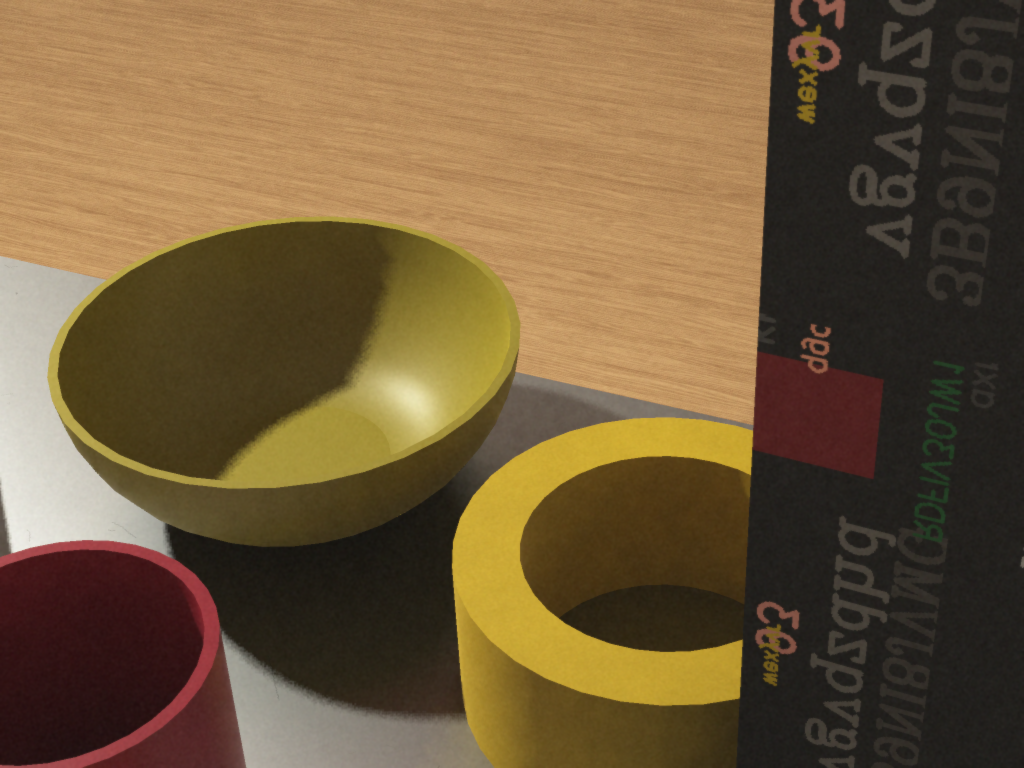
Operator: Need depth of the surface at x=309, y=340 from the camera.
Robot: roughly 24.0 inches
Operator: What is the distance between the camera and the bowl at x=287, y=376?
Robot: roughly 23.8 inches
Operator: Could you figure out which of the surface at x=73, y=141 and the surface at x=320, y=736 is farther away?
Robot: the surface at x=73, y=141
